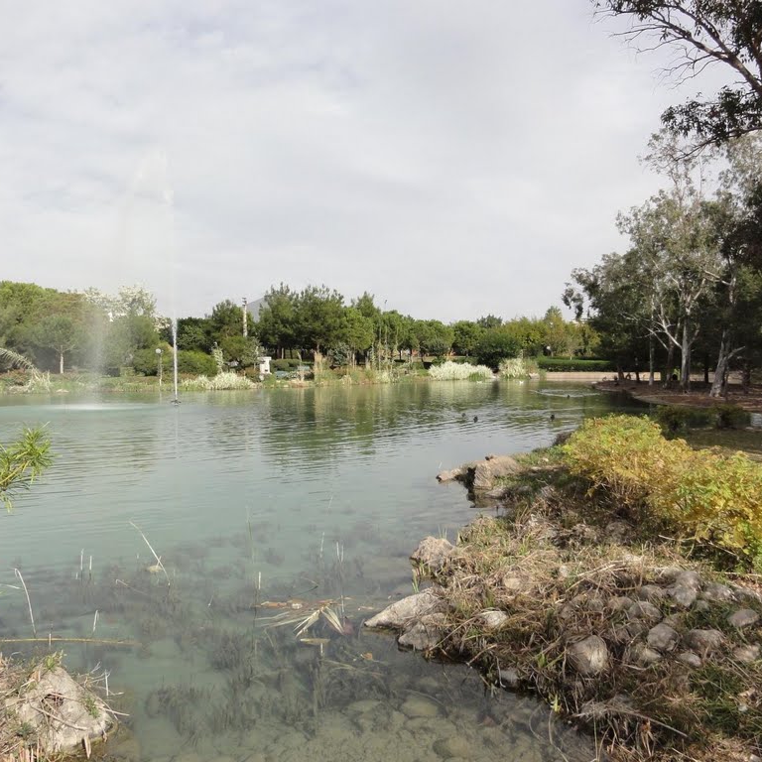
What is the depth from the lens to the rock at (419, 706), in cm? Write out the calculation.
Opposite edges: (400, 707), (438, 707)
True size parallel to the image plane ≈ 30.0 cm
Apparent size = 438 - 400 = 38 px
Focal length ≈ 600 px
Depth = focal length * true size / apparent size = 600 * 30.0 / 38 = 473.7 cm
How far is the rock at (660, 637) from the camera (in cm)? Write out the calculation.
Opposite edges: (649, 631), (676, 644)
True size parallel to the image plane ≈ 23.8 cm
Apparent size = sqrt((676 - 649)^2 + (644 - 631)^2) = 30 px
Depth = focal length * true size / apparent size = 600 * 23.8 / 30 = 476.0 cm
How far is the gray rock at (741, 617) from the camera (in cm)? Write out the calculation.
Opposite edges: (728, 623), (758, 614)
True size parallel to the image plane ≈ 24.6 cm
Apparent size = sqrt((758 - 728)^2 + (623 - 614)^2) = 31 px
Depth = focal length * true size / apparent size = 600 * 24.6 / 31 = 476.1 cm
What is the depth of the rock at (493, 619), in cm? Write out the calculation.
Opposite edges: (479, 617), (508, 617)
True size parallel to the image plane ≈ 27.3 cm
Apparent size = 508 - 479 = 29 px
Depth = focal length * true size / apparent size = 600 * 27.3 / 29 = 564.8 cm
